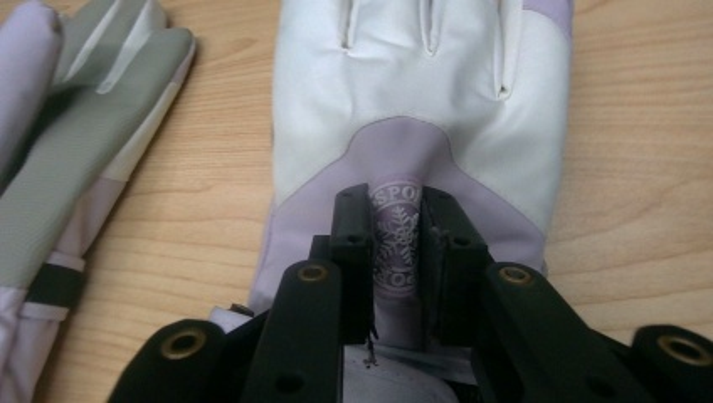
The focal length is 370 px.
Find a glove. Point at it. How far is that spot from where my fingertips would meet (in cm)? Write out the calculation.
Where the fingertips would meet: at (384, 222), depth ≈ 11.2 cm
Glove: at (422, 88), depth ≈ 9.8 cm
Ahead = object depth - fingertip depth = 9.8 - 11.2 = -1.4 cm
Right of the fingertips ≈ 0.9 cm
Down from the fingertips ≈ -3.7 cm
Total distance = √(ahead² + right² + down²) = √((-1.4)² + 0.9² + (-3.7)²) = 4.1 cm
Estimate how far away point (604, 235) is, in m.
0.128
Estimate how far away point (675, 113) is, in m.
0.140
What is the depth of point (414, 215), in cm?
9.4
